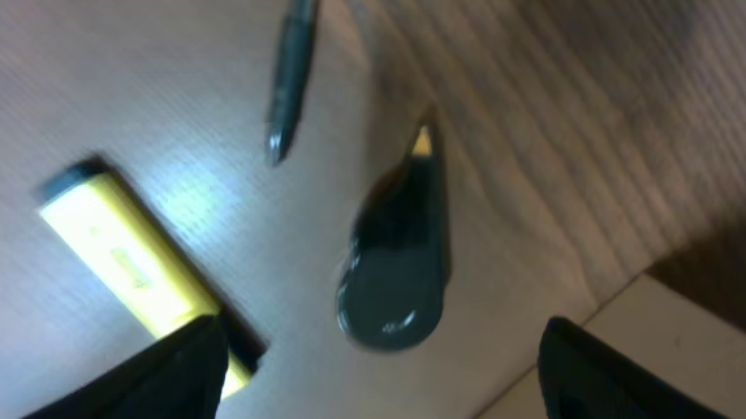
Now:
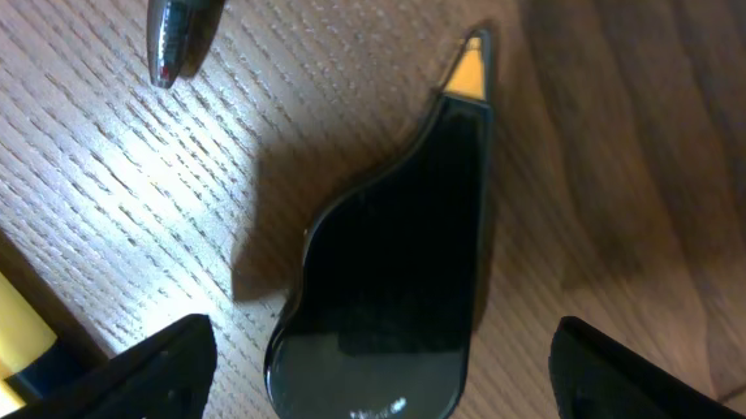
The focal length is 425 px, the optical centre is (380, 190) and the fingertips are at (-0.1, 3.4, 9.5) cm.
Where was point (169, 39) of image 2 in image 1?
[277, 145]
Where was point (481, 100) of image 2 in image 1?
[430, 156]
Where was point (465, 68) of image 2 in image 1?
[420, 141]
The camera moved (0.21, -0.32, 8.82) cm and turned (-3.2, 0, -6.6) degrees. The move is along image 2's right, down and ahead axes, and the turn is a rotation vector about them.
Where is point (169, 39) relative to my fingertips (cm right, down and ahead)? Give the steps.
Same point in image 1: (277, 145)
Lens distortion: small
Without the rotation = (277, 145) rotated by (3.2, 0, 6.6) degrees = (283, 109)
Disparity in x = 283 − 169 = 114 px
Pixels from centre = 283 − 380 = -97 px
Depth = (focal length × move right − pixels from centre × move ahead) ÷ disparity = (425 × 0.21 − (-97) × 8.82) ÷ 114 = (89.25 − (-855.54)) ÷ 114 = 944.79 ÷ 114 = 8.3 cm
Right of the camera = (x − centre x) × depth ÷ focal length = (169 − 380) × 8.3 ÷ 425 = -4.1 cm
Down from the camera = (y − centre y) × depth ÷ focal length = (39 − 190) × 8.3 ÷ 425 = -2.9 cm
Offset = (right, down, depth) − fingertips = (-4.1, -2.9, 8.3) − (-0.1, 3.4, 9.5) = (-4.0, -6.3, -1.2) cm
Between the fingers? no
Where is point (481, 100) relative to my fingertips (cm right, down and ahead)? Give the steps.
Same point in image 1: (430, 156)
Lens distortion: small
Without the rotation = (430, 156) rotated by (3.2, 0, 6.6) degrees = (435, 138)
Disparity in x = 435 − 481 = -46 px
Pixels from centre = 435 − 380 = 55 px
Depth = (focal length × move right − pixels from centre × move ahead) ÷ disparity = (425 × 0.21 − 55 × 8.82) ÷ (-46) = (89.25 − 485.1) ÷ (-46) = -395.85 ÷ (-46) = 8.6 cm
Right of the camera = (x − centre x) × depth ÷ focal length = (481 − 380) × 8.6 ÷ 425 = 2.0 cm
Down from the camera = (y − centre y) × depth ÷ focal length = (100 − 190) × 8.6 ÷ 425 = -1.8 cm
Offset = (right, down, depth) − fingertips = (2.0, -1.8, 8.6) − (-0.1, 3.4, 9.5) = (2.1, -5.2, -0.9) cm
Between the fingers? no
